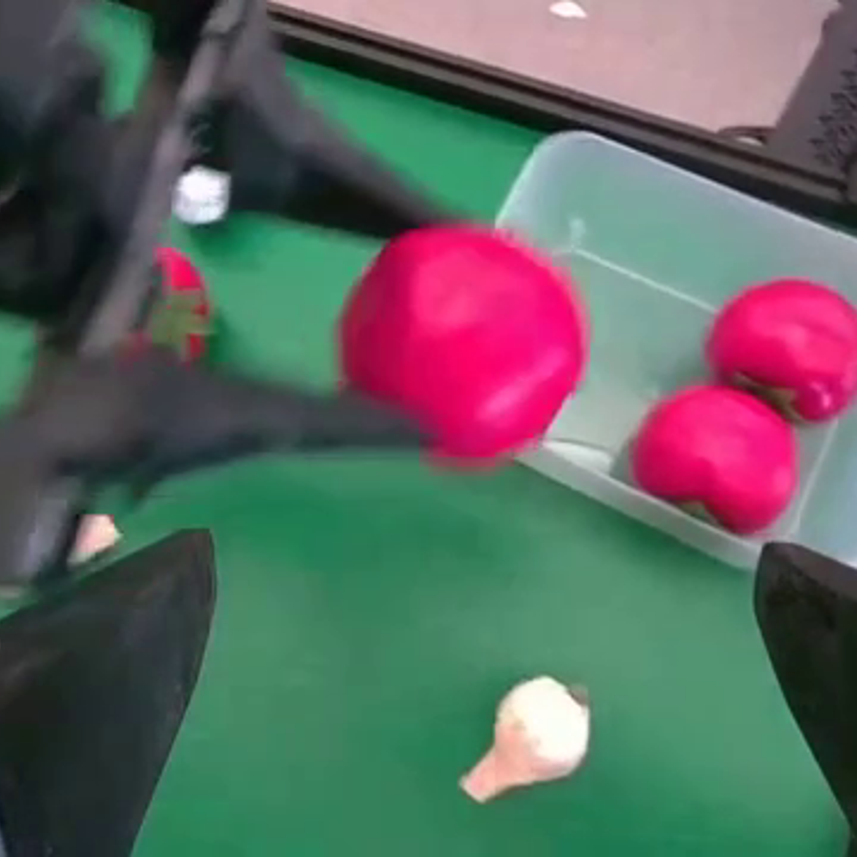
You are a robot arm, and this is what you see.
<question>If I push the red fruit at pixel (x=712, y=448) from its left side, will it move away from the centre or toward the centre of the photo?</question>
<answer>Away from the centre</answer>
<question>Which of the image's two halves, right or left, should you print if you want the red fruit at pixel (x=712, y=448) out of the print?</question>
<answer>Left</answer>
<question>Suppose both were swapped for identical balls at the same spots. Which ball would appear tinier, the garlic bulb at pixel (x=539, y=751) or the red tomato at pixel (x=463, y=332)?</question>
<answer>The garlic bulb</answer>
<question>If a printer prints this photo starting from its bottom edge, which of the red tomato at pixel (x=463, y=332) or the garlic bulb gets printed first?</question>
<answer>The garlic bulb</answer>
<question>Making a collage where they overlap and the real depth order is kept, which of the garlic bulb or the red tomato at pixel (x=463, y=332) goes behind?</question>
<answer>The garlic bulb</answer>
